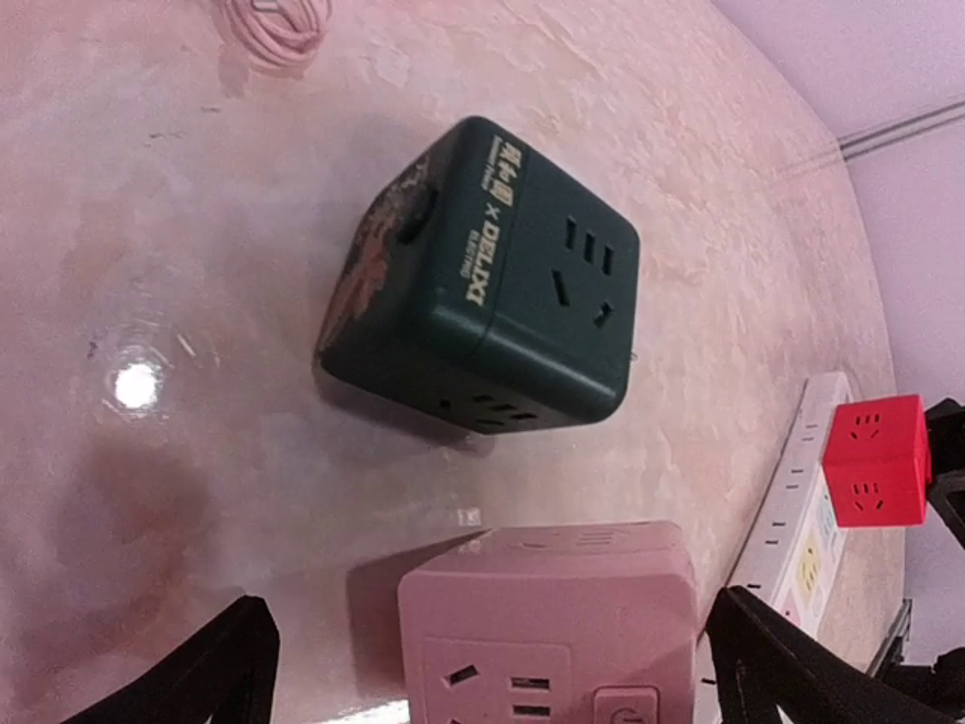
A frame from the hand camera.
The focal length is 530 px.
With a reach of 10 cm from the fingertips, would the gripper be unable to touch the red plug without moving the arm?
Yes.
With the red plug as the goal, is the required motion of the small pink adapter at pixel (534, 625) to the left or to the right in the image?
right
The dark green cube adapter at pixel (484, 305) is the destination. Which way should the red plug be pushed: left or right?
left
